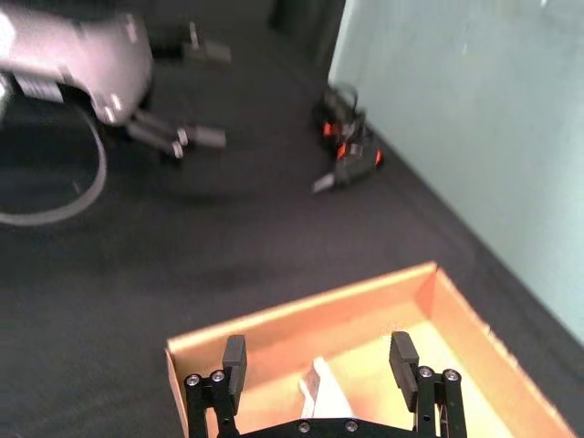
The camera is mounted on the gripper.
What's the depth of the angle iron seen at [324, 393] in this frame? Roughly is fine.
192 mm
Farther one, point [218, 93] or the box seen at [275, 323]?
point [218, 93]
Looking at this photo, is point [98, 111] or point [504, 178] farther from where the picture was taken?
point [504, 178]
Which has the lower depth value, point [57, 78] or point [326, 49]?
point [57, 78]
